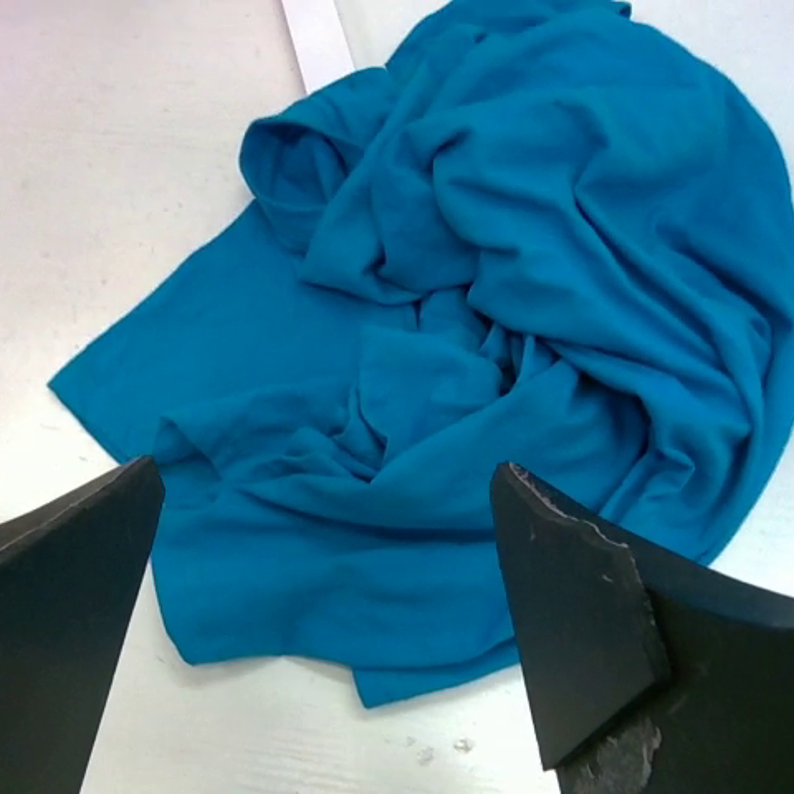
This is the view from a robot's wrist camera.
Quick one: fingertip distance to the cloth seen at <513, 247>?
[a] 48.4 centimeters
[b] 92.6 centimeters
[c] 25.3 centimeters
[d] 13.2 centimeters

d

